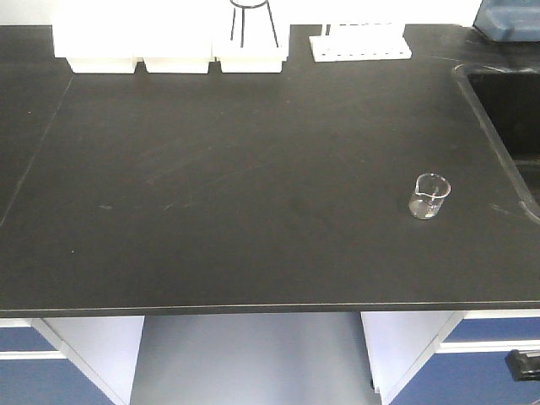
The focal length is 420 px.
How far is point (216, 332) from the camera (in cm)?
132.5
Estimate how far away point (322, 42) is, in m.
0.960
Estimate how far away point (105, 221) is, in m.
0.652
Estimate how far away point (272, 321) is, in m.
1.345
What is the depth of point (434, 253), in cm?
61.1
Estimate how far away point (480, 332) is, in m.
0.704
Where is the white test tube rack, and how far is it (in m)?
(347, 40), 0.938 m
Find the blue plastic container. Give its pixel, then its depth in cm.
(499, 20), 97.2 cm
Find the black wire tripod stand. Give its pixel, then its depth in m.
(242, 17), 1.004 m
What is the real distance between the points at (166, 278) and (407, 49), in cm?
75.5
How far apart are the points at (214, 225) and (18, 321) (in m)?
0.337
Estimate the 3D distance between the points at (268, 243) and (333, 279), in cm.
11.0
